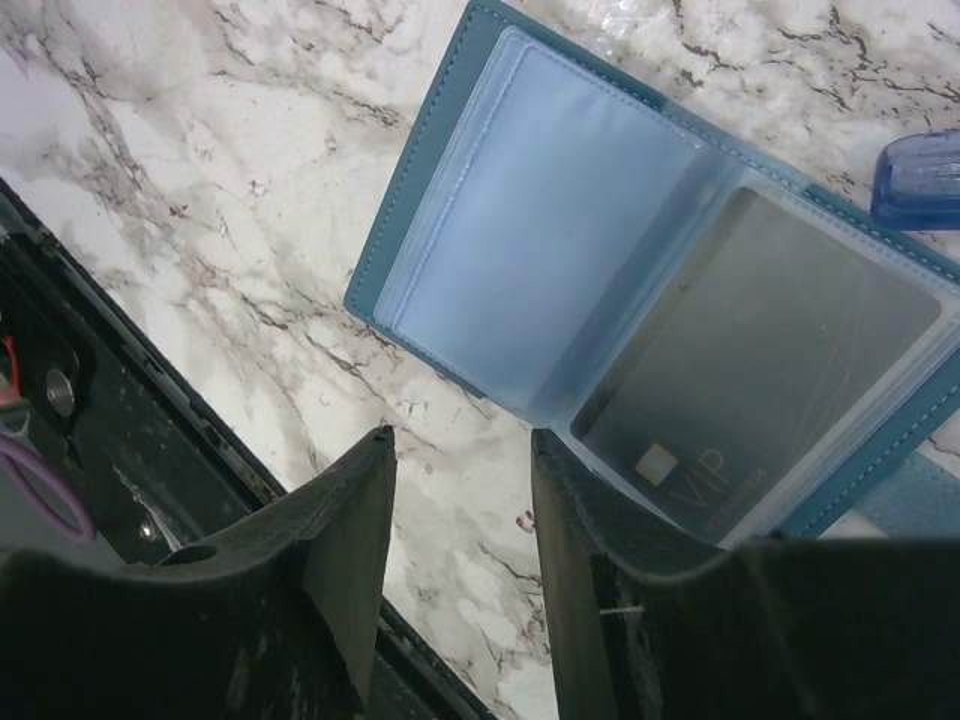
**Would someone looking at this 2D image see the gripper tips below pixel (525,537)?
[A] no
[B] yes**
[A]

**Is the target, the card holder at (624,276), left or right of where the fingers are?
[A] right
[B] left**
[A]

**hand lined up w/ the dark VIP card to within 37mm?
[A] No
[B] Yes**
[A]

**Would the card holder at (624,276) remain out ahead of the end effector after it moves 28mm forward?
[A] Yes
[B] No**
[A]

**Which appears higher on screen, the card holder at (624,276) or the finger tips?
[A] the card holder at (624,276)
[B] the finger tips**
[A]

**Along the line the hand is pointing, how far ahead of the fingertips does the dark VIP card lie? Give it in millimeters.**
20mm

